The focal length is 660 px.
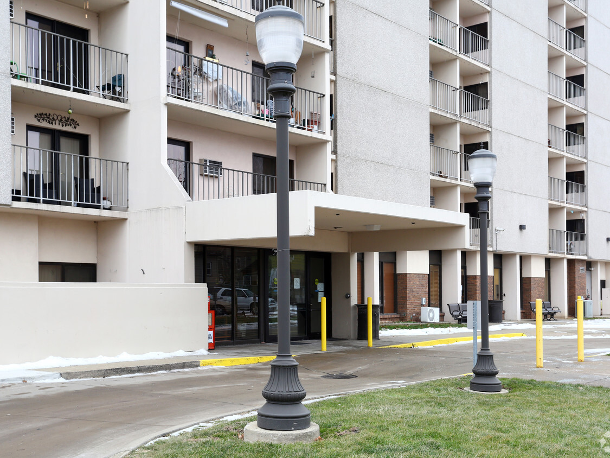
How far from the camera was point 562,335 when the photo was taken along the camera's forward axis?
24943mm

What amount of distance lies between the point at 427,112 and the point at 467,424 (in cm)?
2144

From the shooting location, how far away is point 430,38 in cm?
3001

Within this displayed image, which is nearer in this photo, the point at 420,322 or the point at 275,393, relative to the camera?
the point at 275,393

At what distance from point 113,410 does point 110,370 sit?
373 cm

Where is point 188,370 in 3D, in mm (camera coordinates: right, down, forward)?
(-2448, 2978, 13897)

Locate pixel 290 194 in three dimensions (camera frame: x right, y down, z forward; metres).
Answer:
(-0.31, -0.73, 14.00)

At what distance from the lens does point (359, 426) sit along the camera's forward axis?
7.60m

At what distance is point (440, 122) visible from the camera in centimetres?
3184

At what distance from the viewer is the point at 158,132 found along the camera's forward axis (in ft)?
54.7

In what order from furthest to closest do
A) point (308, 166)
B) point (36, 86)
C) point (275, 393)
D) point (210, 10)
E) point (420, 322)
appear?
point (420, 322) > point (308, 166) > point (210, 10) > point (36, 86) > point (275, 393)

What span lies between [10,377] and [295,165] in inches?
512

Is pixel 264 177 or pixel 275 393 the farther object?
pixel 264 177

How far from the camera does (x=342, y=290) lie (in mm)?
21681

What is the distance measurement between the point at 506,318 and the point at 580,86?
1706 cm

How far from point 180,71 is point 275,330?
794 cm

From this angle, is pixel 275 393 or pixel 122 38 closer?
pixel 275 393

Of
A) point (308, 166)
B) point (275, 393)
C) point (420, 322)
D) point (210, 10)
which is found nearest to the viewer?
point (275, 393)

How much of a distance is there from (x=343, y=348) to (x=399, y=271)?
37.9ft

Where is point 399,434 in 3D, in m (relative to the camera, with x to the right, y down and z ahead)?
(1.02, 2.22, 7.18)

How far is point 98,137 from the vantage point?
18.5 meters

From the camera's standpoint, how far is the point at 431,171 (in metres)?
30.7

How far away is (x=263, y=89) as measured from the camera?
21.3m
